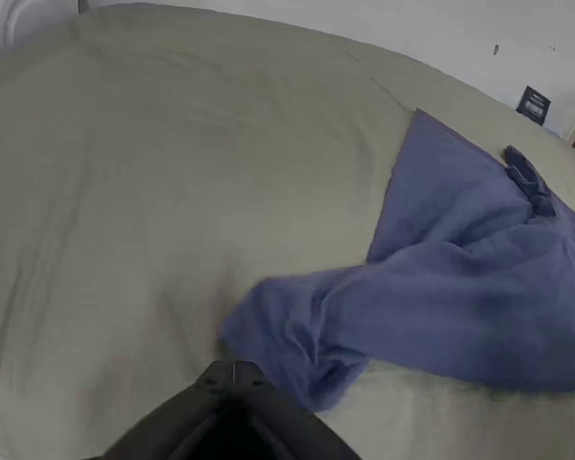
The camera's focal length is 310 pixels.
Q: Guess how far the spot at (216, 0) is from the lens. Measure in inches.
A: 34.6 in
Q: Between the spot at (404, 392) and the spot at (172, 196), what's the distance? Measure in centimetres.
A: 19.8 cm
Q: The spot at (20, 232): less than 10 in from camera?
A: yes
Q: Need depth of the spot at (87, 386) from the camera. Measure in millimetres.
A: 114 mm
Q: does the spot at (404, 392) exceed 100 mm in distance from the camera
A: yes
